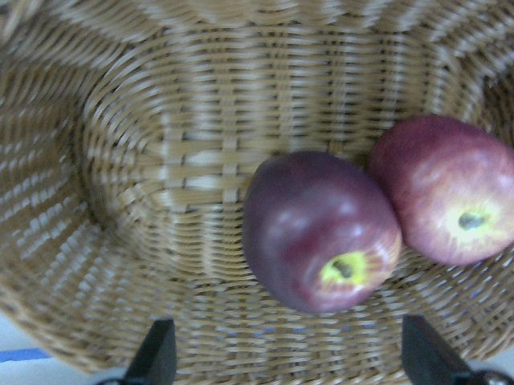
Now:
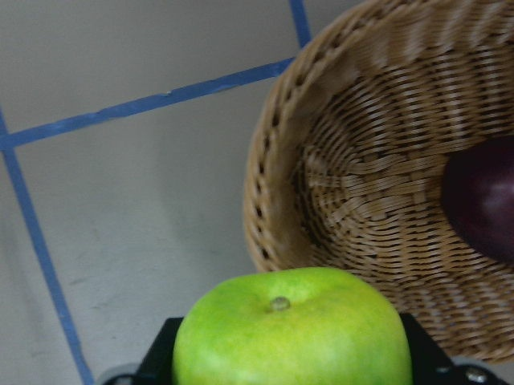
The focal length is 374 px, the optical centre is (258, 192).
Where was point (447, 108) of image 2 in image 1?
[279, 98]
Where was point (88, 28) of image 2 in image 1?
out of view
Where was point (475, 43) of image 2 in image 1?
[330, 19]
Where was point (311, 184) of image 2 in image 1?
[91, 154]
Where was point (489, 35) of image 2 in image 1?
[346, 14]
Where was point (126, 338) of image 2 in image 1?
out of view
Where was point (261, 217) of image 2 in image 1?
out of view
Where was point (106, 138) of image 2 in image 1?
out of view
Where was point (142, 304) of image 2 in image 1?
out of view
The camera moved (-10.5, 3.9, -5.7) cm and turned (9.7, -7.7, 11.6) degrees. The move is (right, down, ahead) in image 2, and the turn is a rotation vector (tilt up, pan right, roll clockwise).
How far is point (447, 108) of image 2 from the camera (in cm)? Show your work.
Same point in image 1: (279, 98)
Lens distortion: small
With the camera's turn undone = (279, 98) rotated by (-9.7, 7.7, -11.6) degrees = (316, 155)
Shift in x = 316 - 447 = -131 px
Pixels from centre = 316 - 258 = 58 px
Depth = (focal length * move right - pixels from centre * move ahead) / shift = (374 * (-10.5) - 58 * (-5.7)) / (-131) = (-3927 - (-330.6)) / (-131) = -3596.4 / (-131) = 27.5 cm
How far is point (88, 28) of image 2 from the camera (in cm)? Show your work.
Same point in image 1: out of view, so can't triangulate
Depth by eye: about 26.7 cm
